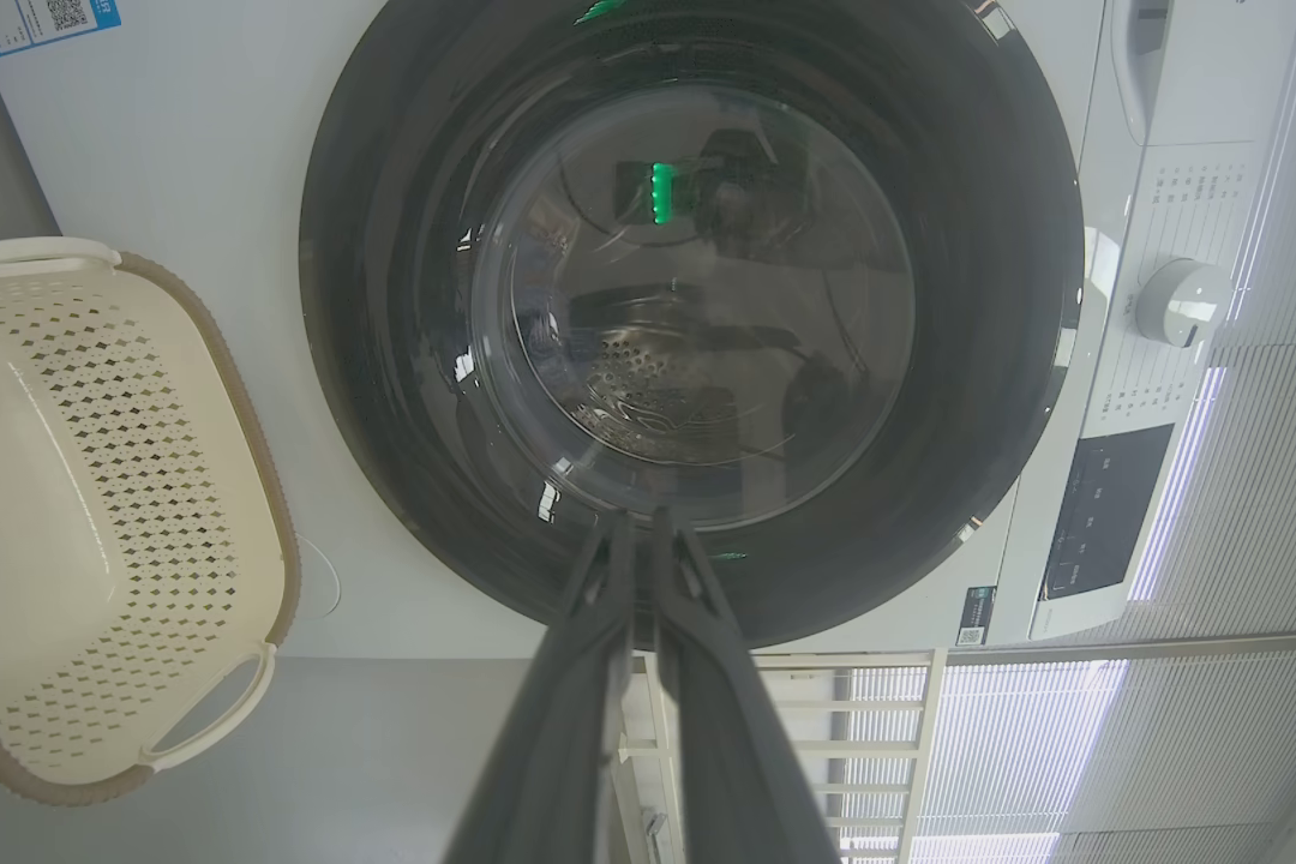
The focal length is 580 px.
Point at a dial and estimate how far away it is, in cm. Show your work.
Pixel: (1182, 301)
Opposite edges: (1169, 344), (1194, 260)
Size in the image = sqrt((1194 - 1169)**2 + (344 - 260)**2) = 88 px
Physical size ~ 5.9 cm
Depth = focal length * physical size / size in the image = 580 * 5.9 / 88 = 38.9 cm
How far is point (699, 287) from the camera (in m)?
0.395
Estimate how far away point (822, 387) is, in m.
0.412
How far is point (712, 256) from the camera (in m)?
0.385
